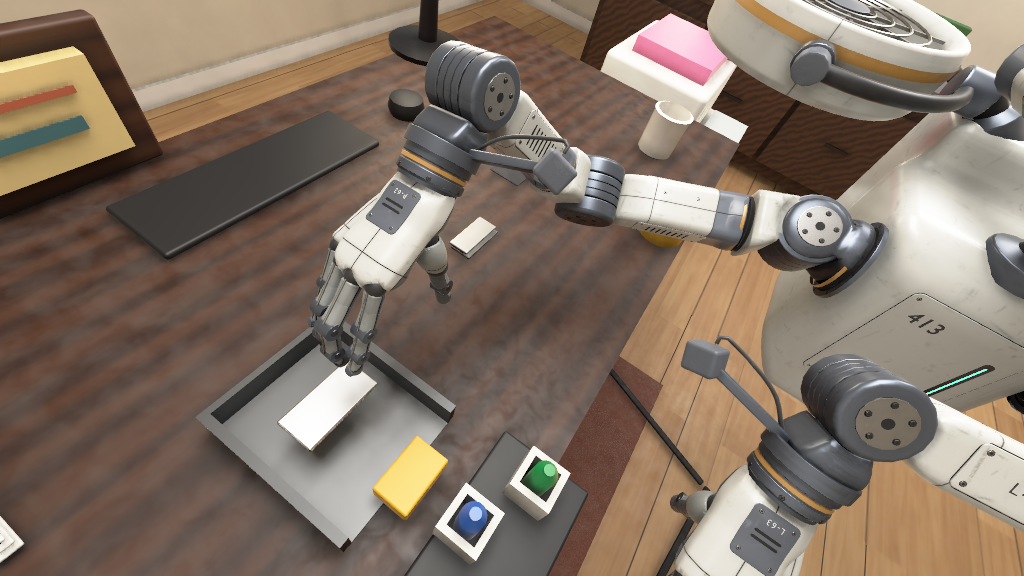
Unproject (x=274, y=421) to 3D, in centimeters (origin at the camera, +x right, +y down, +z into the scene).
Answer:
(-28.3, 15.9, 50.8)

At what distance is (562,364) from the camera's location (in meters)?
0.647

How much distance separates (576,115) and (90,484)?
1.100 meters

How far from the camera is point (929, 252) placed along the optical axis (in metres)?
0.460

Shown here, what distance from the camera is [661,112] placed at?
973 mm

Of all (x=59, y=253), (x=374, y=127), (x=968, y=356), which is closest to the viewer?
(x=968, y=356)

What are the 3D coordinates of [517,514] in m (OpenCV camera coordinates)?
(0.006, 0.266, 0.500)

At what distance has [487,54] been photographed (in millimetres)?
319

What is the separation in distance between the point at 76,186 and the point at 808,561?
196.3 cm

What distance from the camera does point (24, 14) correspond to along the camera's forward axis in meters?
1.414

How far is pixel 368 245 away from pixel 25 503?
1.490 ft

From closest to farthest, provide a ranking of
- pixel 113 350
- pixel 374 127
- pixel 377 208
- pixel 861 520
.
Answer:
pixel 377 208 < pixel 113 350 < pixel 374 127 < pixel 861 520

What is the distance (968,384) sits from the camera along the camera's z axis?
49.6 centimetres

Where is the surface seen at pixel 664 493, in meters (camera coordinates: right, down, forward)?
(0.476, 0.642, 1.331)

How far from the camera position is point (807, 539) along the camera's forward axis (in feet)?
1.004

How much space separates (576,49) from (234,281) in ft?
10.551

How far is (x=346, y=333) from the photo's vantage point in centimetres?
55.6

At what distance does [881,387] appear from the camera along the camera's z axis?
0.880 ft

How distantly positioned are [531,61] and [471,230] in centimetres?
73.0

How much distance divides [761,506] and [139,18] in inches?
96.44

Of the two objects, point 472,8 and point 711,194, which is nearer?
point 711,194

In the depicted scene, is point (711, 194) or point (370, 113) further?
point (370, 113)
